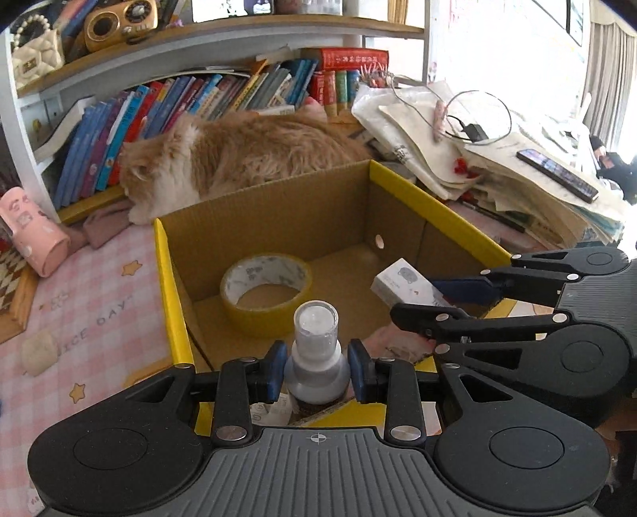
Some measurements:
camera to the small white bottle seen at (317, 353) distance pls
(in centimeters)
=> The small white bottle seen at (317, 353) sits 11.9cm from the camera.
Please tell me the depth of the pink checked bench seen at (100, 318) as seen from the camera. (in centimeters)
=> Measured from the camera, the pink checked bench seen at (100, 318) is 29.7cm away.
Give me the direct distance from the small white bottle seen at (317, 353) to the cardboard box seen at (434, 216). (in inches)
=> The distance from the small white bottle seen at (317, 353) to the cardboard box seen at (434, 216) is 7.4in.
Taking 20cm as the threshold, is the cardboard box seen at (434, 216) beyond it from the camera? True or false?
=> true
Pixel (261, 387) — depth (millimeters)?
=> The estimated depth of pixel (261, 387) from the camera is 94mm.
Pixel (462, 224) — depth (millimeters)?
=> In this image, the depth of pixel (462, 224) is roughly 225mm.
